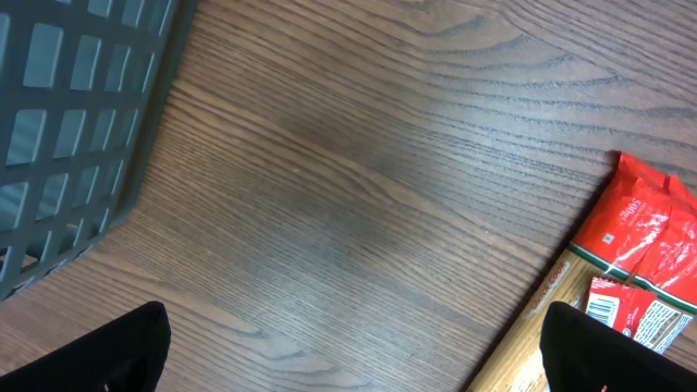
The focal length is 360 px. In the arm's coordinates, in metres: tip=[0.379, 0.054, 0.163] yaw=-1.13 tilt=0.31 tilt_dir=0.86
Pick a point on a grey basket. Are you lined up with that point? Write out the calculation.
Grey basket: pixel (90, 50)
Going straight down, the gripper lands at: (377, 202)
Gap right in the picture ≈ -0.133 m
Gap up in the picture ≈ 0.088 m
Picture right, in the arm's axes = (cos(yaw), sin(yaw)) = (cos(-1.13), sin(-1.13)) = (0.427, -0.904)
Picture up, in the arm's axes = (-sin(yaw), cos(yaw)) = (0.904, 0.427)
Move = gap right × picture right + gap up × picture up = -0.133 × (0.427, -0.904) + 0.088 × (0.904, 0.427) = (0.023, 0.158) m
Target = tip + move = (0.379, 0.054) + (0.023, 0.158) = (0.402, 0.212) m
Distance to move = √(0.023² + 0.158²) = 0.160 m
Lined up (within 0.02 m)? 0.160 ≥ 0.02, so no
